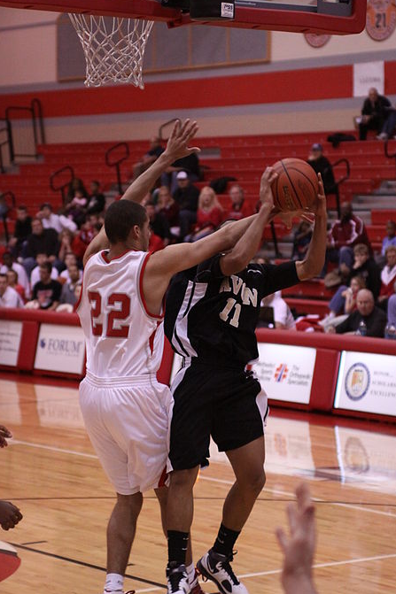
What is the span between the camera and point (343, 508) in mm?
7861

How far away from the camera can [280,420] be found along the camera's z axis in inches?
466

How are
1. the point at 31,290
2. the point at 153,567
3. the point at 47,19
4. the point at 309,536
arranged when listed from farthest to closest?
the point at 47,19 → the point at 31,290 → the point at 153,567 → the point at 309,536

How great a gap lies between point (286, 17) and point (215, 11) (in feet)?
2.14

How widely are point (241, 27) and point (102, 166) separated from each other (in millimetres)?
17678

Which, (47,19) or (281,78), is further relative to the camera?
(47,19)

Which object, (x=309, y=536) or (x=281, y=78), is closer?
(x=309, y=536)

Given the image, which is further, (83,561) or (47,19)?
(47,19)

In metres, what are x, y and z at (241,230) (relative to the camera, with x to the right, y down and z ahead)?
(0.22, -0.33, 5.21)

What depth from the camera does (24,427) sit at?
11.2 m

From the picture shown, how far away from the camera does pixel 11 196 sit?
80.2ft

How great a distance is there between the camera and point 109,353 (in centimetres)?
502

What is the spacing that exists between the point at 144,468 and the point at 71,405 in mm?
7826

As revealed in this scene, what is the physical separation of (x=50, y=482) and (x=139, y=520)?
1391 millimetres

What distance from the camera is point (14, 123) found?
89.8ft

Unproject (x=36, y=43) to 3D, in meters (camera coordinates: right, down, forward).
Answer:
(-4.13, -6.49, 26.82)

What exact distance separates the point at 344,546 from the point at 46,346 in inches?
361

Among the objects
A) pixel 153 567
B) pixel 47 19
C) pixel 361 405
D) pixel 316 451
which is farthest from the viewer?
pixel 47 19

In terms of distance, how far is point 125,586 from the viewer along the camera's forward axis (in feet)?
19.1

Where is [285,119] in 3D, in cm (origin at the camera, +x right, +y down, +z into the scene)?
(186, -375, 2214)

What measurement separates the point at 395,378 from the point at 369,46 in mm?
10804

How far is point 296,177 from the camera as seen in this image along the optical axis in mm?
5345

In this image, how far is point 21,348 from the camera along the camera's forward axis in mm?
15633
